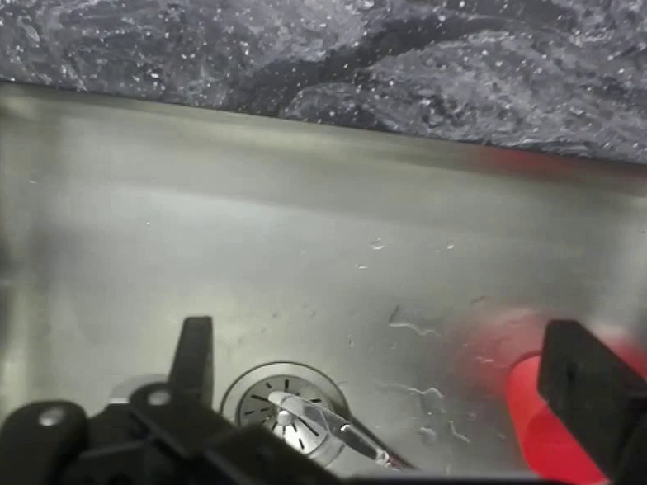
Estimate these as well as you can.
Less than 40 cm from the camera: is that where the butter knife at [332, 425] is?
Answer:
No.
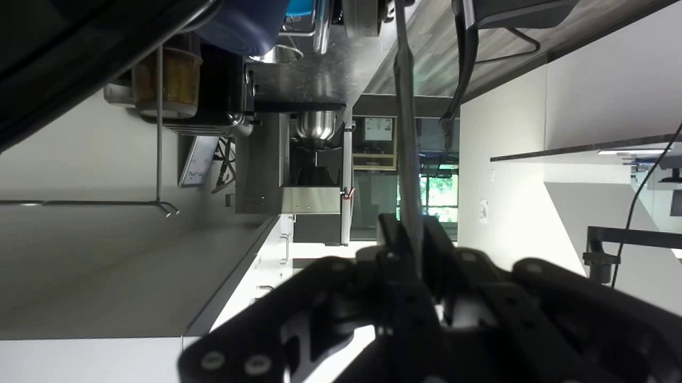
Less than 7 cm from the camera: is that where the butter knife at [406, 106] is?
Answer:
No.
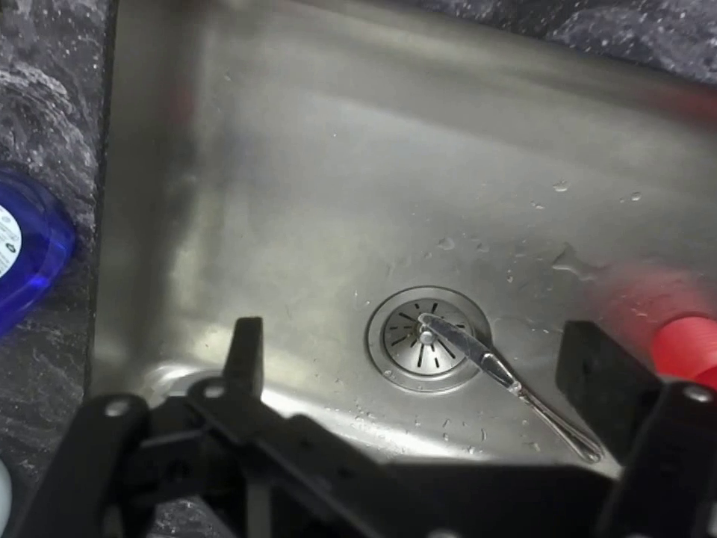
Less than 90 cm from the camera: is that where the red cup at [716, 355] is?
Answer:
Yes.
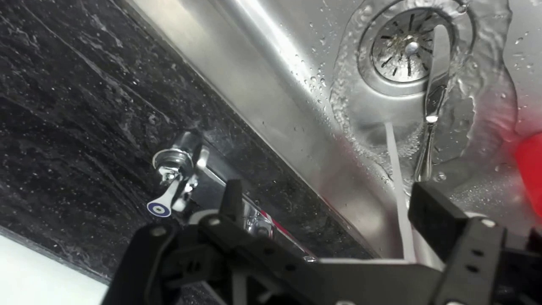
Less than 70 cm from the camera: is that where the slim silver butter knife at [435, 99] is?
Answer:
Yes.
